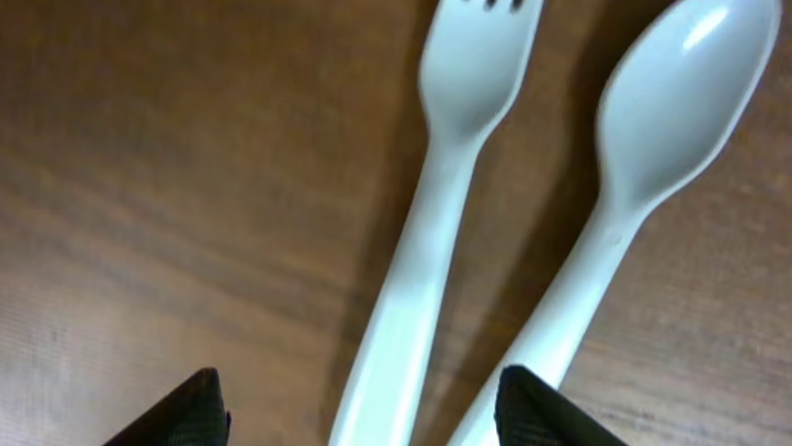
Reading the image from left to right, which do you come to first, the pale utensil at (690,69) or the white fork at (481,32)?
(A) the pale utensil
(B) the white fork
(B) the white fork

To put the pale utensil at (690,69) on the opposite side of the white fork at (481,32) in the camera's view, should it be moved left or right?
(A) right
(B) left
(B) left

